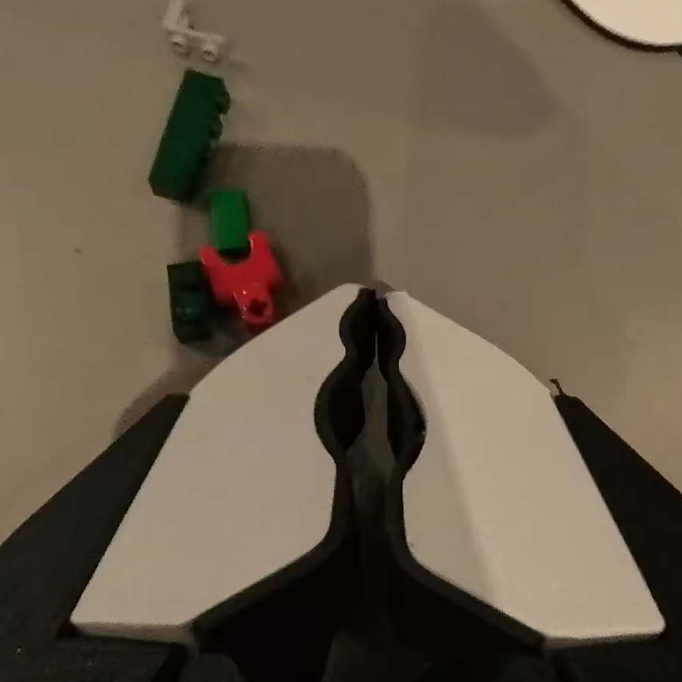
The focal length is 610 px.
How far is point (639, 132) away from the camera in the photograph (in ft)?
0.573

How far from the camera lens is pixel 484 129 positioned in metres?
0.170

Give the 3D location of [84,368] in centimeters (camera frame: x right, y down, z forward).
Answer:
(-5.7, 0.6, 14.3)

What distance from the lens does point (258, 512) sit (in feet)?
0.251

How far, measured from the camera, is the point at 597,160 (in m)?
0.171

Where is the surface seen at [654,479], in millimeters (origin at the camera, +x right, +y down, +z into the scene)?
(42, 18, 79)

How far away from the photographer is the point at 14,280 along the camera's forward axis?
14.6 centimetres

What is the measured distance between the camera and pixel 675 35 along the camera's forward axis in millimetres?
180

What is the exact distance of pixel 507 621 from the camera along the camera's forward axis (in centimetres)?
6.3

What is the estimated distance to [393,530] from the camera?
73mm

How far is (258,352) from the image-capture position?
0.347 ft

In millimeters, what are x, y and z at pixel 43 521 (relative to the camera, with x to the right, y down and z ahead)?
(-36, 22, 77)
